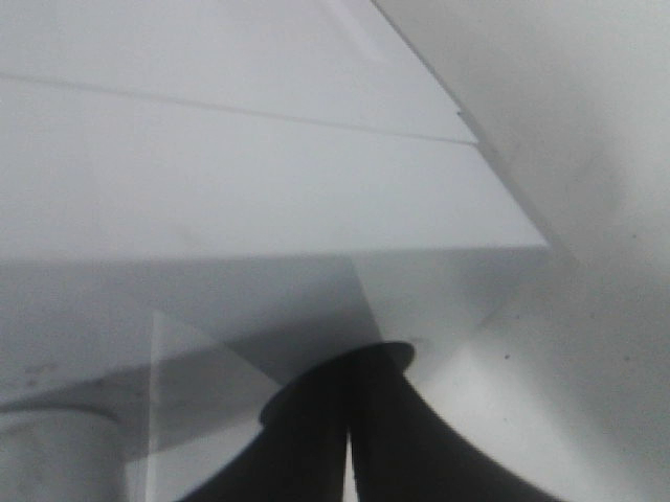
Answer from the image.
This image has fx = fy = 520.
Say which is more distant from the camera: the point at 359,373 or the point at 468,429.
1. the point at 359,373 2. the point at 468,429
2
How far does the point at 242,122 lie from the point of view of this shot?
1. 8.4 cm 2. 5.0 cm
1
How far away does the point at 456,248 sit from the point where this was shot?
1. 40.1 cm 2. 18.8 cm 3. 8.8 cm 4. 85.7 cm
3
